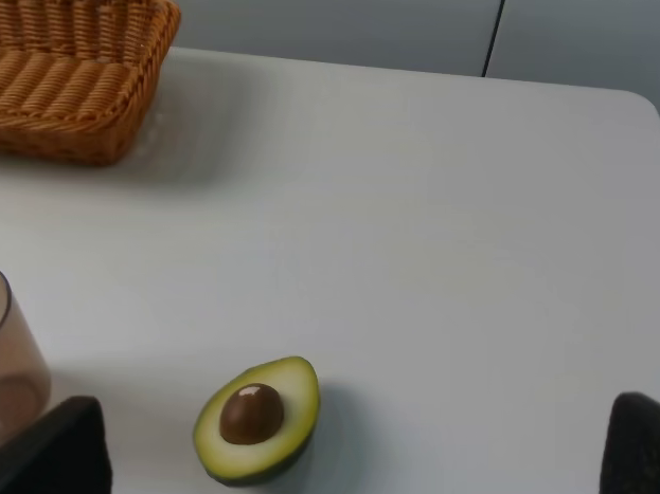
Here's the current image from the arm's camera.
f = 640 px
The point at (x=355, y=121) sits 59 centimeters from the camera.
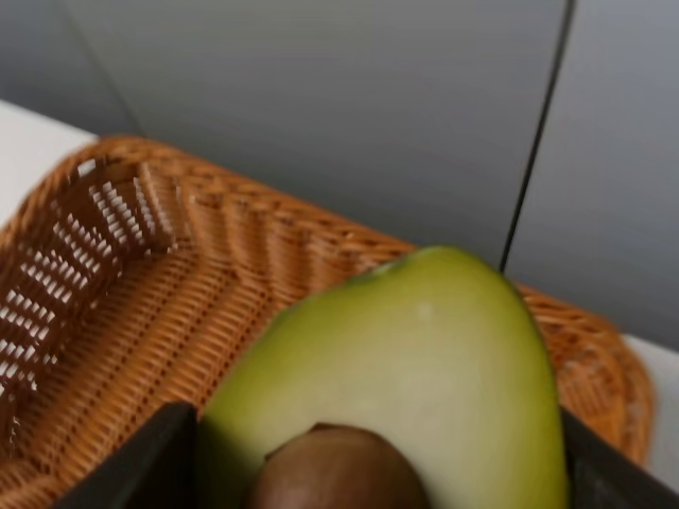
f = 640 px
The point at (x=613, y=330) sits 25 centimeters from the camera.
